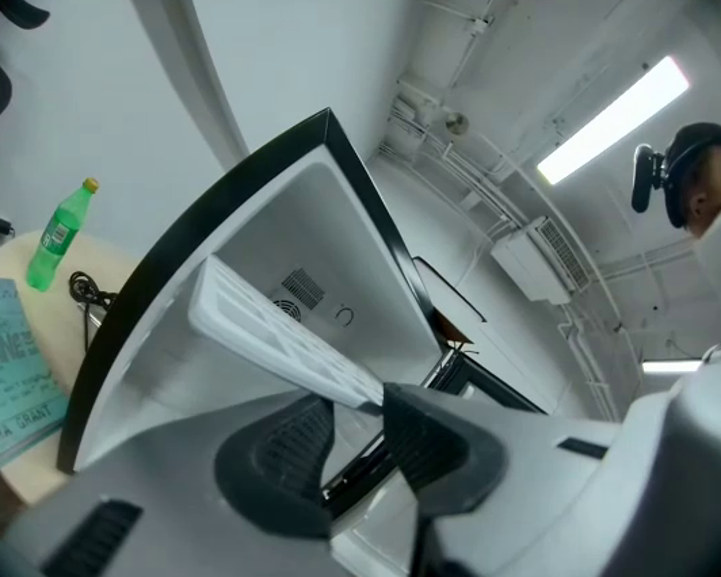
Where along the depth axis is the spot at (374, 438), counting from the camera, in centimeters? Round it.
Seen from the camera, the spot at (374, 438) lies at a depth of 32 cm.

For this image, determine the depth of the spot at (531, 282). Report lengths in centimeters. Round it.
Looking through the camera, the spot at (531, 282) is about 190 cm away.

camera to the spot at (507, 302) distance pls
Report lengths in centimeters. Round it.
The spot at (507, 302) is at a depth of 217 cm.

